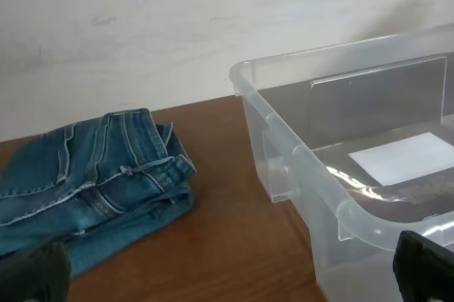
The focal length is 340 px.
How far is the folded blue jeans at <79, 199> displaced sideways from the gripper fingers, in cm? Answer: Left: 14.2 cm.
Is the gripper going to be short of the folded blue jeans at <79, 199> even after moving 36 cm in the direction it points? Answer: Nope.
